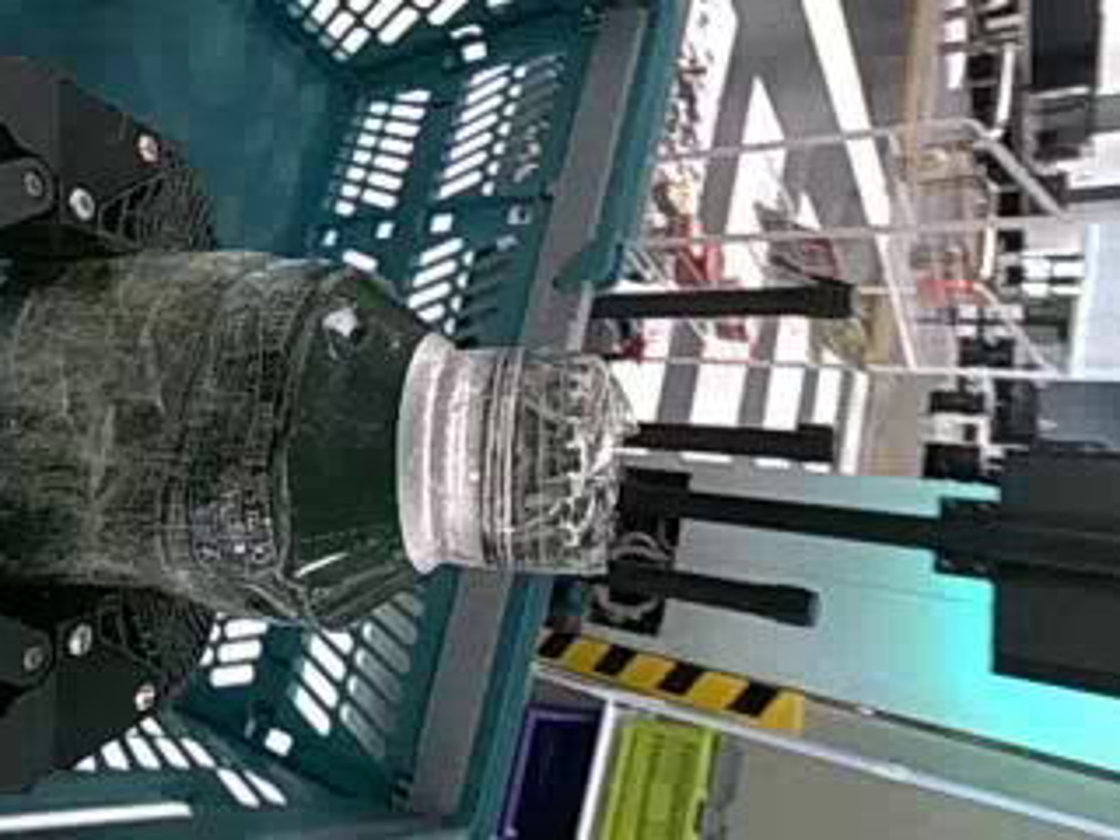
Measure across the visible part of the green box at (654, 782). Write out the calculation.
Physical span ≈ 20.6 cm
Endpoints: (609, 774), (705, 793)
Span in pixels = √((705 - 609)² + (793 - 774)²) = 98 px
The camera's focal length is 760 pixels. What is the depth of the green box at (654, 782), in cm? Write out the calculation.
Depth = focal length · physical span / span in pixels = 760 · 20.6 / 98 = 159.8 cm
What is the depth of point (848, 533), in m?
1.13
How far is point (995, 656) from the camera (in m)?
1.09
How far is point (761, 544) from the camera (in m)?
1.96
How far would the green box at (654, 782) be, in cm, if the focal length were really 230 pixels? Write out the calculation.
Depth = focal length · physical span / span in pixels = 230 · 20.6 / 98 = 48.3 cm
